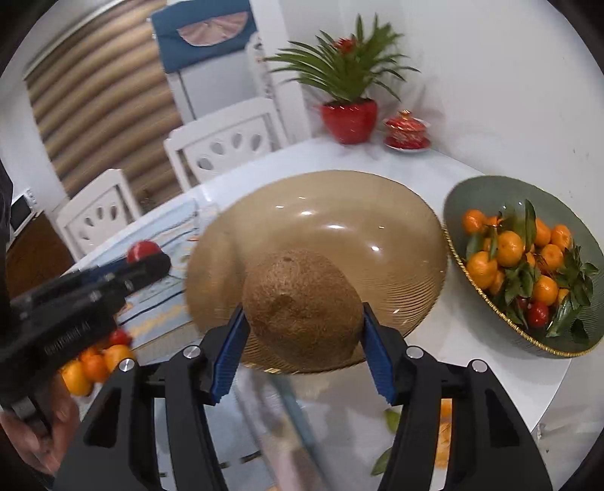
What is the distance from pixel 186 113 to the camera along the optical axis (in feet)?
2.882

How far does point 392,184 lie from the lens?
0.264 metres

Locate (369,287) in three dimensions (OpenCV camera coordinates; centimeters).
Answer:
(7.3, 4.2, 24.6)

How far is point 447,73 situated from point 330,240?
1.489 feet

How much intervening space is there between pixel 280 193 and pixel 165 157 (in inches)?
65.17

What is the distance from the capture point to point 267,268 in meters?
0.101

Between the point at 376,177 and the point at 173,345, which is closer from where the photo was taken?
the point at 173,345

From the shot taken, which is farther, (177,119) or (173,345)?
(177,119)

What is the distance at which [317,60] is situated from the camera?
1.340 feet

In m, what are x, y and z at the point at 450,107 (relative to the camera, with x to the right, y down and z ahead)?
(0.328, -0.316, 0.368)

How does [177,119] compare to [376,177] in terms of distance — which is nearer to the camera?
[376,177]

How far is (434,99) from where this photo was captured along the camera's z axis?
1.292ft

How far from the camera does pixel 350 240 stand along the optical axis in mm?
295

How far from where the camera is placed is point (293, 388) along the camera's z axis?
0.189 m

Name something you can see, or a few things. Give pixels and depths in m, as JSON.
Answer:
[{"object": "tomato", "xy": [144, 251], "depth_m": 0.132}, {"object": "brown kiwi", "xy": [302, 308], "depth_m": 0.088}, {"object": "red lidded cup", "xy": [408, 130], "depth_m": 0.419}]

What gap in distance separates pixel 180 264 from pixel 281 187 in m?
0.194

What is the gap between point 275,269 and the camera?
99 millimetres

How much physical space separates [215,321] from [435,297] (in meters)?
0.197
